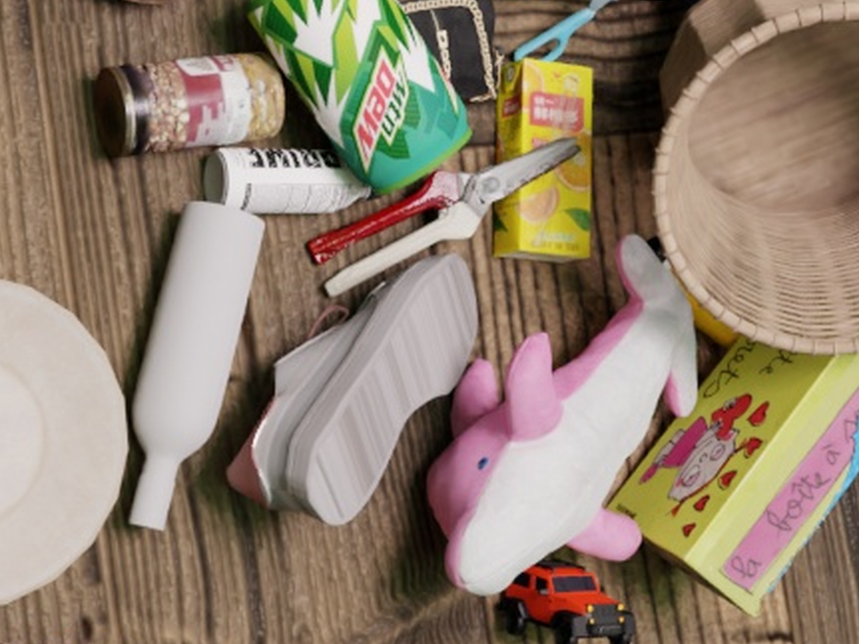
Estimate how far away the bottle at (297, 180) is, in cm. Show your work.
Edges: (203, 185), (372, 191)
Physical span parallel to the image plane ≈ 10.8 cm
Span in the image = √((372 - 203)² + (191 - 185)²) = 169 px
Focal length ≈ 1830 px
Distance = focal length × physical span / span in the image = 1830 × 10.8 / 169 = 116.9 cm
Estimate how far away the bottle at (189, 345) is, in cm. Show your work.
Edges: (227, 205), (146, 529)
Physical span parallel to the image plane ≈ 20.2 cm
Span in the image = √((227 - 146)² + (529 - 205)²) = 334 px
Distance = focal length × physical span / span in the image = 1830 × 20.2 / 334 = 110.7 cm
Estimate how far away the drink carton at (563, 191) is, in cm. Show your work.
Edges: (539, 58), (539, 260)
Physical span parallel to the image plane ≈ 13.9 cm
Span in the image = 260 - 58 = 202 px
Distance = focal length × physical span / span in the image = 1830 × 13.9 / 202 = 125.9 cm
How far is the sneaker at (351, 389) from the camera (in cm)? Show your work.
Edges: (456, 254), (267, 508)
Physical span parallel to the image plane ≈ 19.8 cm
Span in the image = √((456 - 267)² + (508 - 254)²) = 317 px
Distance = focal length × physical span / span in the image = 1830 × 19.8 / 317 = 114.3 cm
